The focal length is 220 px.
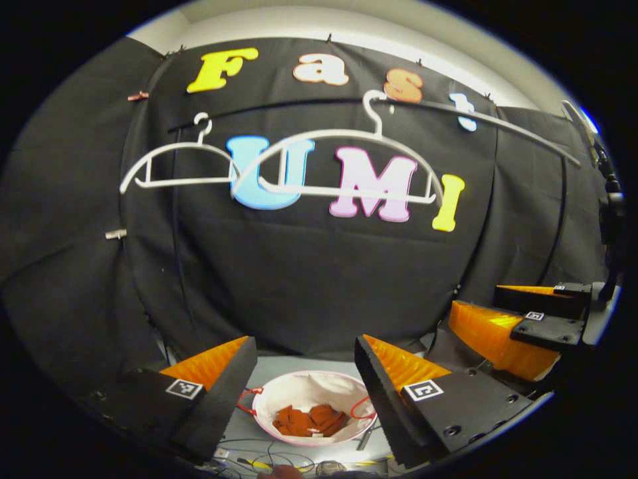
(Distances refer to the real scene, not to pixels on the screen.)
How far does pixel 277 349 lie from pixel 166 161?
48.17 inches

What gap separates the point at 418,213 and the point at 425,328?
0.874 meters

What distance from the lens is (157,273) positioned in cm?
79.9

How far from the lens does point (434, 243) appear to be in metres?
0.917

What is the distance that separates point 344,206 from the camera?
81.8 cm

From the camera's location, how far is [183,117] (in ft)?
2.028

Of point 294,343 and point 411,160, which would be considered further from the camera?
point 294,343

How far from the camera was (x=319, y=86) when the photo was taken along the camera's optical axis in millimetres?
661

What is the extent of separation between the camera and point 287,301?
3.019 feet

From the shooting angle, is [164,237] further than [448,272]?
No

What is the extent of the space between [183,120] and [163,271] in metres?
0.795

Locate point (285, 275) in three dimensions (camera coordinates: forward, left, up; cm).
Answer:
(87.6, 14.1, -17.0)

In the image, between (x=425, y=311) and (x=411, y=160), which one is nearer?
(x=411, y=160)

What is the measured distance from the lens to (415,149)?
77.6 cm

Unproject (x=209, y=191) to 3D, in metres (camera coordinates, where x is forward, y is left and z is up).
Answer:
(0.739, 0.427, 0.216)

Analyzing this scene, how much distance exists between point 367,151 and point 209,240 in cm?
76.3

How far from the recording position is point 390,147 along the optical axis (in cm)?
75.9

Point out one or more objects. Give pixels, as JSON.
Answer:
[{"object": "dark rail", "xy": [513, 129]}]
